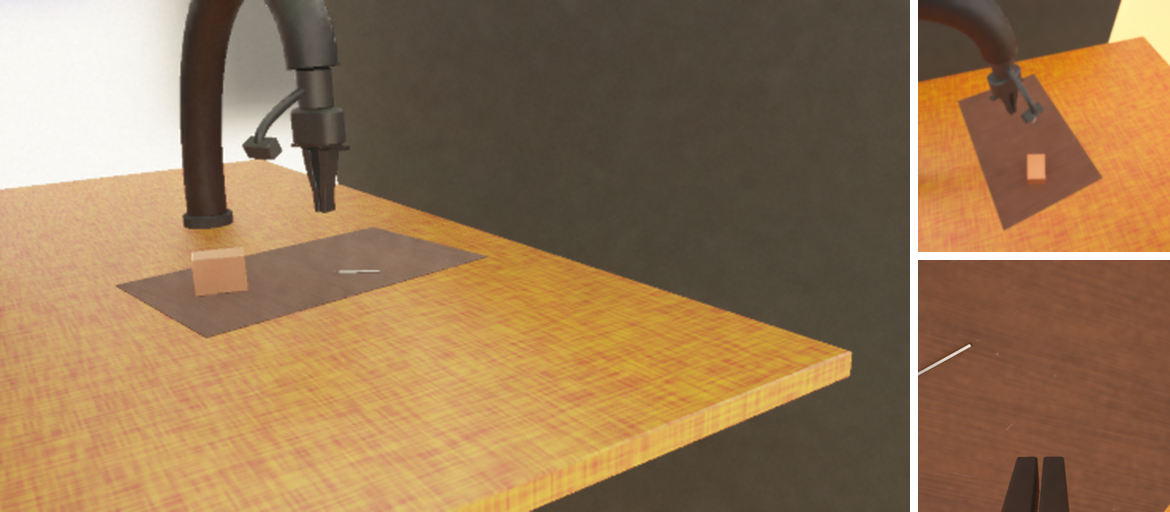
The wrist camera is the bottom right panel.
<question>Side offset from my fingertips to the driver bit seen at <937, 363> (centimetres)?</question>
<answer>Close to 7.2 cm to the left.</answer>
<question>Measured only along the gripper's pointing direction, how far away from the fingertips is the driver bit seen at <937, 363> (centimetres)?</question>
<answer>Estimated 7.6 cm.</answer>
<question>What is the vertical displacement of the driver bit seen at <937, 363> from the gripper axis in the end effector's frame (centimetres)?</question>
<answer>You need 2.3 cm up.</answer>
